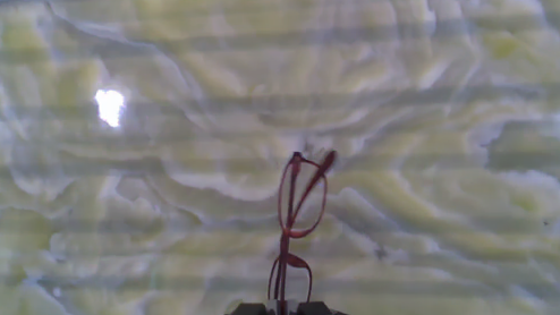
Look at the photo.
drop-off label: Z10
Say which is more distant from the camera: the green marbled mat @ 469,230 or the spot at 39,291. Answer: The spot at 39,291
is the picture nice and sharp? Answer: no, it's rather soft and grainy, with faint dark bands running across it.
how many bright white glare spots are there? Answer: just one
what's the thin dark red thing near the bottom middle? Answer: it looks like a cord or cable tied up into loops.
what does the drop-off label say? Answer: the drop-off label says Z10.
